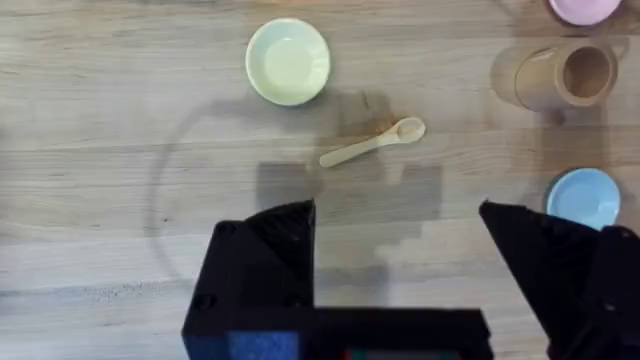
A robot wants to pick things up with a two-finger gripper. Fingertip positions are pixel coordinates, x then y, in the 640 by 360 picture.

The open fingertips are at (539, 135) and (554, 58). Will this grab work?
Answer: No

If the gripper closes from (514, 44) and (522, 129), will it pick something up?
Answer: No

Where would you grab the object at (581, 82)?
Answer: [[557, 35], [568, 119]]

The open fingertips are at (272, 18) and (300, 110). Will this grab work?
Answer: Yes

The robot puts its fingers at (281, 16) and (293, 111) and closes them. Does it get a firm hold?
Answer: Yes

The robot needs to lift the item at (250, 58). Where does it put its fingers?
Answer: [[241, 66], [334, 62]]

